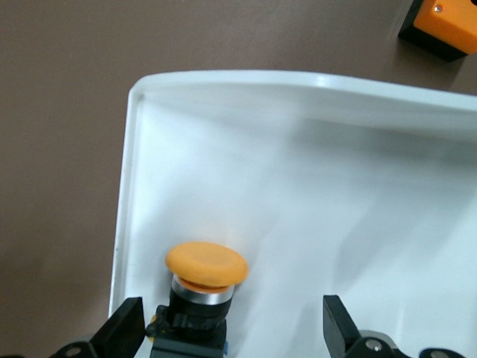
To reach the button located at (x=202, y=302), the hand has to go left.
